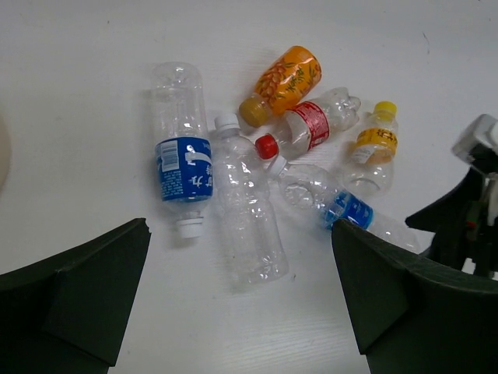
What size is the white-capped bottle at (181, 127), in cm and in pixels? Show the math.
Actual size ≈ 21.6 cm
Edge pixels: (177, 62), (188, 237)
Size in the image = √((188 − 177)² + (237 − 62)²) = 175 px
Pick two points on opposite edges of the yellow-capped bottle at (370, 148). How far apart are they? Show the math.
Actual size ≈ 5.7 cm
Edge pixels: (355, 141), (393, 158)
Size in the image = √((393 − 355)² + (158 − 141)²) = 42 px
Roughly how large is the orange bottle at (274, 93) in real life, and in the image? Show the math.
Actual size ≈ 12.3 cm
Edge pixels: (246, 122), (313, 55)
Size in the image = √((313 − 246)² + (122 − 55)²) = 95 px
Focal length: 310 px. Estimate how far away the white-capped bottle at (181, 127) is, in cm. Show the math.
Depth = focal length × actual size ÷ size in the image = 310 × 21.6 ÷ 175 = 38.3 cm
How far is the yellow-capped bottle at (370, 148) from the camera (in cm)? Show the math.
Depth = focal length × actual size ÷ size in the image = 310 × 5.7 ÷ 42 = 42.1 cm
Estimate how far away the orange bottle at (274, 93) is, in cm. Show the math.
Depth = focal length × actual size ÷ size in the image = 310 × 12.3 ÷ 95 = 40.1 cm
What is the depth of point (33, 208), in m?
0.349
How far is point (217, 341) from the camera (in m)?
0.376
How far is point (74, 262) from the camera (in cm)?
9.1
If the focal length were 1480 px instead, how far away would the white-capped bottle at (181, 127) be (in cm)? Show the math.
Depth = focal length × actual size ÷ size in the image = 1480 × 21.6 ÷ 175 = 182.7 cm
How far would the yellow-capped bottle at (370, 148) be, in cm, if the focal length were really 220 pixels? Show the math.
Depth = focal length × actual size ÷ size in the image = 220 × 5.7 ÷ 42 = 29.9 cm
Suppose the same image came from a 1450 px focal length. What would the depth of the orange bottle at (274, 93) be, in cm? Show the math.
Depth = focal length × actual size ÷ size in the image = 1450 × 12.3 ÷ 95 = 187.7 cm
